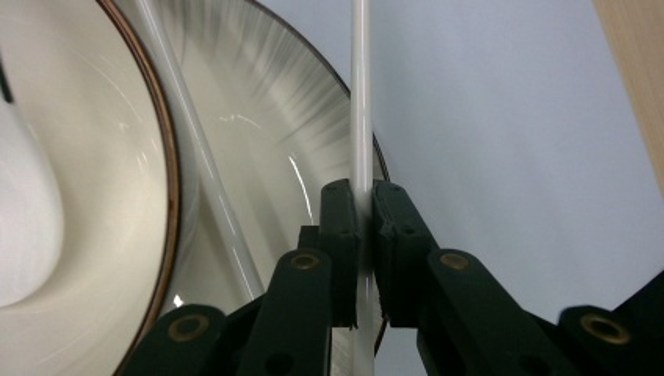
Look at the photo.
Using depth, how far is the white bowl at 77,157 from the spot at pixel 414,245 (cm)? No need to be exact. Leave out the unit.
11
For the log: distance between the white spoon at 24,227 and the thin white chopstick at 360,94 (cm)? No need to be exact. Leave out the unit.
10
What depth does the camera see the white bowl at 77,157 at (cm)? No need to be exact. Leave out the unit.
11
